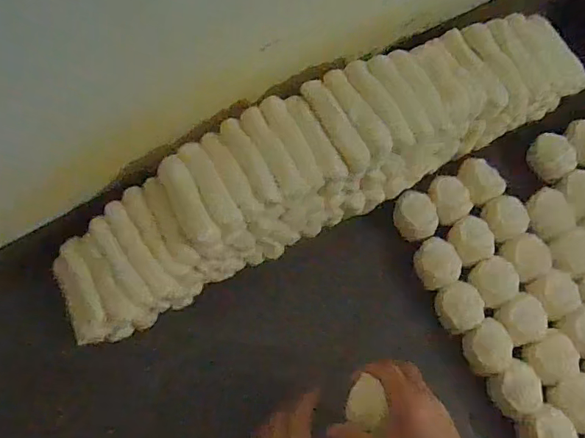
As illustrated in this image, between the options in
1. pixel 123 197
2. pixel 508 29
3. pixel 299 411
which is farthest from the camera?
pixel 508 29

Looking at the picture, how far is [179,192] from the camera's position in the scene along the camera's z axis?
502mm

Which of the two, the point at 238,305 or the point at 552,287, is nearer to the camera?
the point at 552,287

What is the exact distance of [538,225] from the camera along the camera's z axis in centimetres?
61.3

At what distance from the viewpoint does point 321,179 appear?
0.504 meters

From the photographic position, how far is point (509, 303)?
564 millimetres

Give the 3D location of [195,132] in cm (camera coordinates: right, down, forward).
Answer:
(-11.6, -10.3, 54.2)

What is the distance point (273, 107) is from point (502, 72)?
0.914 feet

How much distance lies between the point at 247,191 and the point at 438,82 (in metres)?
0.261

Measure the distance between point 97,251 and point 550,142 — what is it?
602 mm

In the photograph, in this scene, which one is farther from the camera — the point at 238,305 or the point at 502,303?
the point at 238,305

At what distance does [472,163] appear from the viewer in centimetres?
62.5

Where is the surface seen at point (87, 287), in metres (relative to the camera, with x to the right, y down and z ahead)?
(-0.241, 0.080, 0.527)

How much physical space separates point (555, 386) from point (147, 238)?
489 millimetres

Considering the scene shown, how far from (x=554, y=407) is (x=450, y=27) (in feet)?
1.532

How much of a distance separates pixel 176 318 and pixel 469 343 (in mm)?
511

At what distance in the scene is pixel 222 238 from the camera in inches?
19.68

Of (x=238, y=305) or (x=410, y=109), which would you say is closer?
(x=410, y=109)

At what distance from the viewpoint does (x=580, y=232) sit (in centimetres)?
60.0

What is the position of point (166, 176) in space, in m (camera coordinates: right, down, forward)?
(-0.142, -0.049, 0.513)

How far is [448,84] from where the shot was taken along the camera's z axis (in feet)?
1.790

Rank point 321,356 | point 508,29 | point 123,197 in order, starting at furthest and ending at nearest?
point 321,356 > point 508,29 > point 123,197

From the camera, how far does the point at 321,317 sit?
0.899 m
